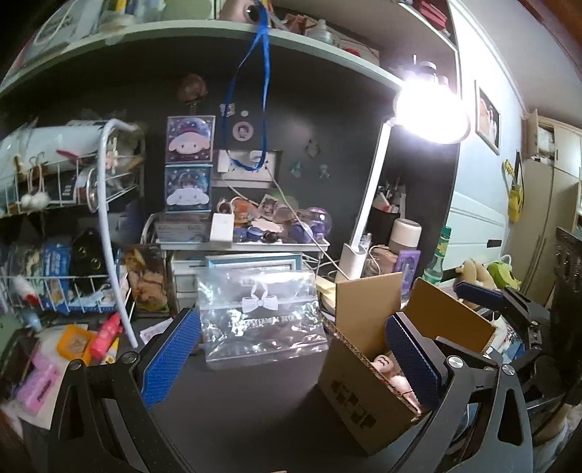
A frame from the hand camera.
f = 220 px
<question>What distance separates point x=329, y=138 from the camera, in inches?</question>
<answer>22.1 in</answer>
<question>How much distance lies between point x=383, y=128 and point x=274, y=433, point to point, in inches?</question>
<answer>22.7 in</answer>
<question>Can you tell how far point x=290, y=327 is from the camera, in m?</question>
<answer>0.386 m</answer>
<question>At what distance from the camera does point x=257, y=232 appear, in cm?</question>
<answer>42.2 cm</answer>
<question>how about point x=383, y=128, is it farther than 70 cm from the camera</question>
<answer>no</answer>
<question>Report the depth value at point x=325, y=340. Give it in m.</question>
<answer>0.393 m</answer>
